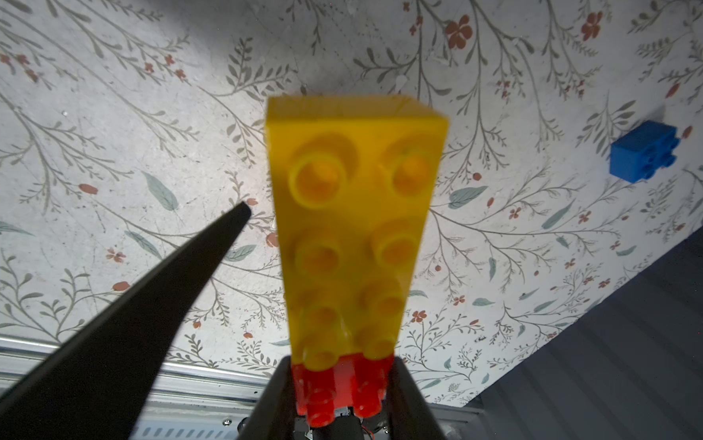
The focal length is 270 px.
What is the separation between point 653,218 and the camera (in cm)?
29.8

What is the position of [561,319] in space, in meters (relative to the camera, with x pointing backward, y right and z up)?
(-0.374, 0.288, -0.127)

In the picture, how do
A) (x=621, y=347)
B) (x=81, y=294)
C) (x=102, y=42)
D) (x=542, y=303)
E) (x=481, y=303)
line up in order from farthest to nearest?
(x=621, y=347)
(x=542, y=303)
(x=481, y=303)
(x=81, y=294)
(x=102, y=42)

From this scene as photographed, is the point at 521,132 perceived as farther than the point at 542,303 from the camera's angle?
No

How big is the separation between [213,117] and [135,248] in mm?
99

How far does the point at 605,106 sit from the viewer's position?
204 millimetres

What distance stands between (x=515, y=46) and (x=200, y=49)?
0.18 metres

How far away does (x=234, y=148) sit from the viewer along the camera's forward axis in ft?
0.50

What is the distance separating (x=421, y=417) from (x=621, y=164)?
274mm

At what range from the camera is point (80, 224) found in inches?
6.04

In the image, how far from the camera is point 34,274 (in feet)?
0.53

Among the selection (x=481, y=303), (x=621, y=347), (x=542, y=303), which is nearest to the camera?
(x=481, y=303)

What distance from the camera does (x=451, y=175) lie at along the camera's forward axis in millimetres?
202

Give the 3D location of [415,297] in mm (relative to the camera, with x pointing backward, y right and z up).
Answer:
(-270, 64, -73)

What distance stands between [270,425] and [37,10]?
0.568ft

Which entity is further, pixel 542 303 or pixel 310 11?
pixel 542 303

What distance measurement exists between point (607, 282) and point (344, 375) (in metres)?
0.42

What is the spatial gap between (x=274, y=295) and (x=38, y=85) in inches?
6.86

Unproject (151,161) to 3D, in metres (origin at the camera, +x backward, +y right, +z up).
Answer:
(-0.145, -0.112, 0.031)

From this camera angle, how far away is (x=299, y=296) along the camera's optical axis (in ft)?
0.22

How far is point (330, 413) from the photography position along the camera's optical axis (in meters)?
0.09

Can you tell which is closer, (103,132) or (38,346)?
(103,132)

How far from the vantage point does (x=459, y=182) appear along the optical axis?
207mm
